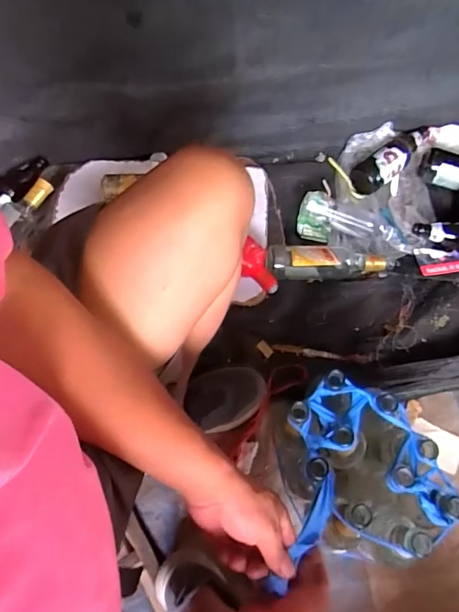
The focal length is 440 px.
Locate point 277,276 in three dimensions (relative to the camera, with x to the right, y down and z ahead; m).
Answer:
(0.096, -0.058, 0.883)

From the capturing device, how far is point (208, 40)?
0.763 m

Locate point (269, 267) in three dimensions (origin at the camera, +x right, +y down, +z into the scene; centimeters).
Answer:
(8.0, -7.6, 88.3)

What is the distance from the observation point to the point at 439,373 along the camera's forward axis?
2.670 feet

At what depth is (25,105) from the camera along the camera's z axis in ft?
2.749

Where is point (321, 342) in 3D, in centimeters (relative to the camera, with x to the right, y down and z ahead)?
(18.2, 7.2, 87.5)

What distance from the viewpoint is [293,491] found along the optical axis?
0.742 m

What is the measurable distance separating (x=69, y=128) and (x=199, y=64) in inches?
11.74

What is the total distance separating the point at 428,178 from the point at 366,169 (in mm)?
167

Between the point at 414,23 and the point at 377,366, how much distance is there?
62.5cm

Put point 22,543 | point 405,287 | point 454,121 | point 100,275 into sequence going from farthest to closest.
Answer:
point 454,121 > point 405,287 > point 100,275 > point 22,543

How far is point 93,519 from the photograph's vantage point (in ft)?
0.952

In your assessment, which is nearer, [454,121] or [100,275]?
[100,275]

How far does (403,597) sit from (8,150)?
1118 mm

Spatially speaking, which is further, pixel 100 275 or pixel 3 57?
pixel 3 57

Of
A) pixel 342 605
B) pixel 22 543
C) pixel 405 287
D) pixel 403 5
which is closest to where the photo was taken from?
pixel 22 543

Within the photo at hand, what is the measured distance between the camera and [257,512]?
430mm

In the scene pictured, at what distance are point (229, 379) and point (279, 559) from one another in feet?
1.219

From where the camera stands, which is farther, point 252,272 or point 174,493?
point 252,272

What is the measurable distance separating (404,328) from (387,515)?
0.389 metres

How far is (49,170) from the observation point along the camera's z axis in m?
1.010

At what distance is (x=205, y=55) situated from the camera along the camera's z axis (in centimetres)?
77.9

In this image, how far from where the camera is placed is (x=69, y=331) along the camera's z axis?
1.100 feet
